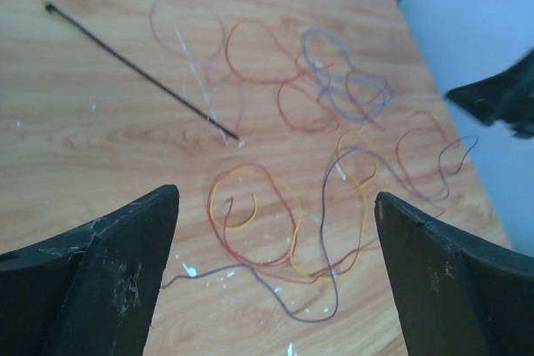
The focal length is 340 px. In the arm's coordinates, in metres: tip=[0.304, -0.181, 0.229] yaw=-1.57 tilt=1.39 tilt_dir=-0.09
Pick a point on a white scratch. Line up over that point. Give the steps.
White scratch: pixel (190, 269)
Where the gripper would land: (162, 268)
Offset right in the picture ≈ 0.027 m
Offset up in the picture ≈ 0.003 m
Picture right, in the arm's axes = (cos(yaw), sin(yaw)) = (cos(-1.57), sin(-1.57)) = (0.001, -1.000)
Picture up, in the arm's axes = (-sin(yaw), cos(yaw)) = (1.000, 0.001)
Move = offset right × picture right + offset up × picture up = 0.027 × (0.001, -1.000) + 0.003 × (1.000, 0.001) = (0.003, -0.027) m
Target = tip + move = (0.304, -0.181) + (0.003, -0.027) = (0.307, -0.208) m
Length of the move = √(0.003² + (-0.027)²) = 0.027 m
Lined up to begin with (within 0.02 m)? 0.027 ≥ 0.02, so no
